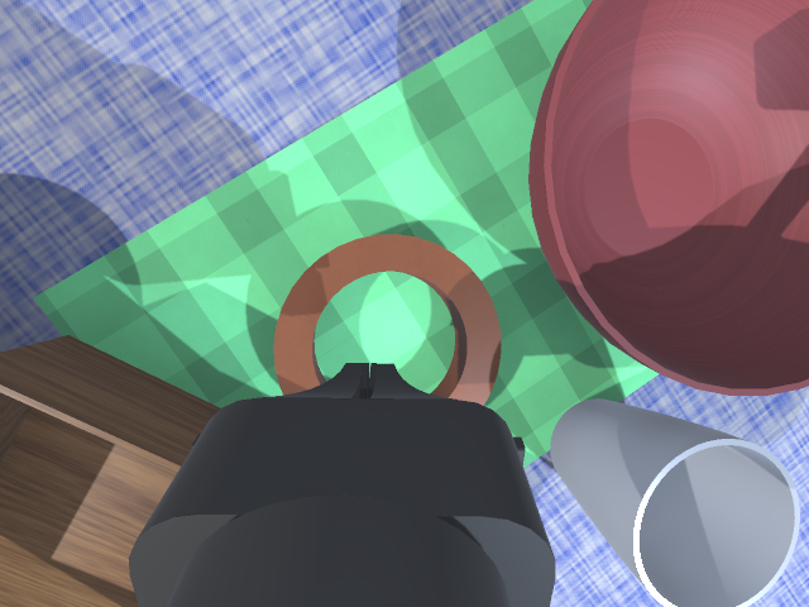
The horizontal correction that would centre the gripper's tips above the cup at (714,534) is 0.15 meters.
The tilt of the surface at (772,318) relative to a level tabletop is 60°.
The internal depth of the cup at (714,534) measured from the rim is 0.09 meters.
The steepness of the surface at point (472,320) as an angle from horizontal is 0°.
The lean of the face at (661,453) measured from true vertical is 3°.
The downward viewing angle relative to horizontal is 81°.
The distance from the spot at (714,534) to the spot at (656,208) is 0.17 meters.
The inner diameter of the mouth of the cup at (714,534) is 0.07 meters.
